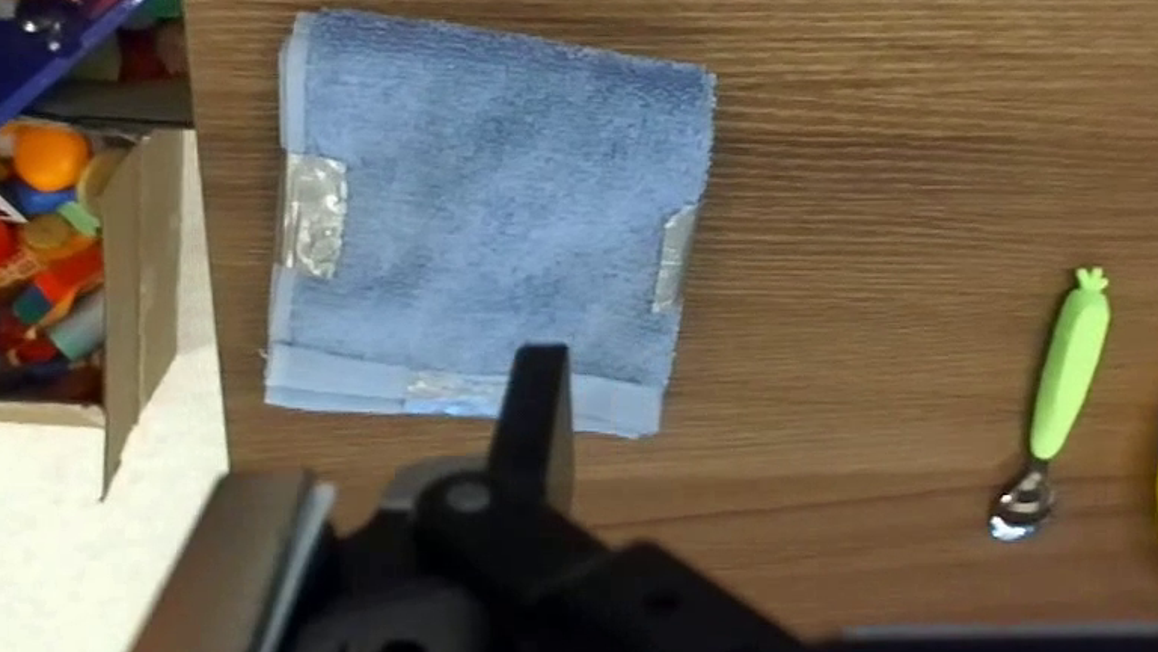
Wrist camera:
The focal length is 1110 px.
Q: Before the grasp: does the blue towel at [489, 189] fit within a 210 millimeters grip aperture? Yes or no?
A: yes
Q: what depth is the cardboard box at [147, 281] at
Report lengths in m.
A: It's roughly 0.972 meters from the lens.
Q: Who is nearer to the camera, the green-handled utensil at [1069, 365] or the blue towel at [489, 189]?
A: I'd say the blue towel.
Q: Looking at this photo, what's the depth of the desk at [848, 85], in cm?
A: About 46.0 centimeters from the camera.
